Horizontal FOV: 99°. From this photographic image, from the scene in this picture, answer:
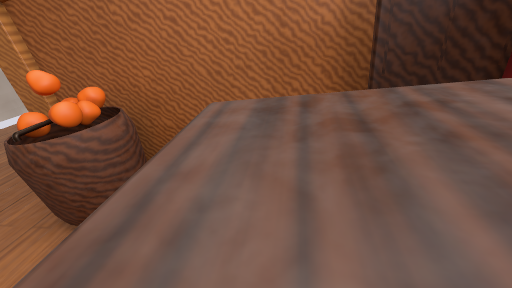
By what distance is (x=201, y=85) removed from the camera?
135.7 cm

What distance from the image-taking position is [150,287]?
0.302 ft

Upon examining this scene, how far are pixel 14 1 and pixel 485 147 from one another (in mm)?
2123

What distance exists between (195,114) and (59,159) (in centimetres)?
72.4

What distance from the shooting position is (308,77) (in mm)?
1231

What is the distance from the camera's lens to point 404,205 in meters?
0.11

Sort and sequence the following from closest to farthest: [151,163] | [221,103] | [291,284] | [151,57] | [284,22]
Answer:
[291,284], [151,163], [221,103], [284,22], [151,57]

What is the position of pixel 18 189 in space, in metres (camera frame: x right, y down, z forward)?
(-1.825, 0.350, 1.693)

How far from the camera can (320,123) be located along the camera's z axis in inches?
8.38

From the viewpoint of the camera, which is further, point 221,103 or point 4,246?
point 4,246

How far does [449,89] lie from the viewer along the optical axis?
0.811ft

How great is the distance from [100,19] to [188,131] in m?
1.49

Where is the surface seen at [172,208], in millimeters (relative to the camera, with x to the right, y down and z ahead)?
(-51, 39, 133)

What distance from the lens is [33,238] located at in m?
1.20

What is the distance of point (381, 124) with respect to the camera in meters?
0.19

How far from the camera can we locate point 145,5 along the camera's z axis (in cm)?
119.1

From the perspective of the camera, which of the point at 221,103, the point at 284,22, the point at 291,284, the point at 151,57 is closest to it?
the point at 291,284

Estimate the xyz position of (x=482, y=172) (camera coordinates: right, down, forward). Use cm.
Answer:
(12.9, 1.6, 12.6)

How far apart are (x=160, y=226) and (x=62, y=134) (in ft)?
5.88

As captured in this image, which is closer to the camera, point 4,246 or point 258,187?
point 258,187

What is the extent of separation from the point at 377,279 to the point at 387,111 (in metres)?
0.18

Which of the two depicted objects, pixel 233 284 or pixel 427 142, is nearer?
pixel 233 284

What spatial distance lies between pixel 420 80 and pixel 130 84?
155.9cm
